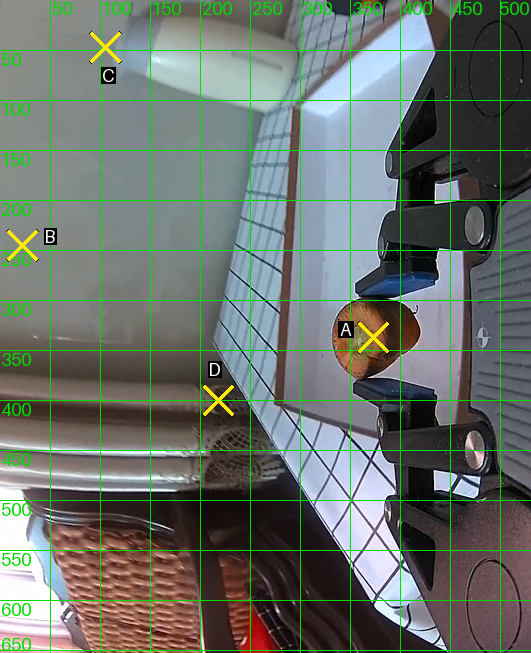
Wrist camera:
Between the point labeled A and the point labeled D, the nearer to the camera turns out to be the point labeled A.
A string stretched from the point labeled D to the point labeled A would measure 60.4 centimeters.
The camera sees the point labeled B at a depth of 56.2 centimeters.
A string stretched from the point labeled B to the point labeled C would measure 37.2 centimeters.
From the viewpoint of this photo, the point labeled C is 48.0 centimeters away.
